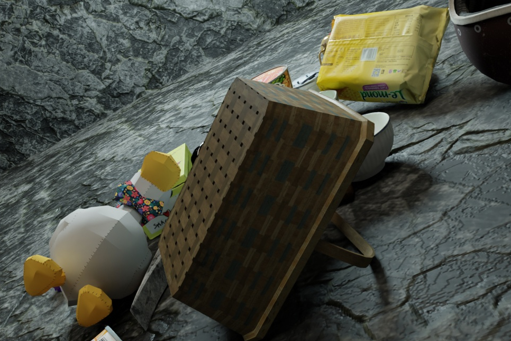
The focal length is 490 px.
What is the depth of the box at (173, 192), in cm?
93.6
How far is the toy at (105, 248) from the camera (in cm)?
71.1
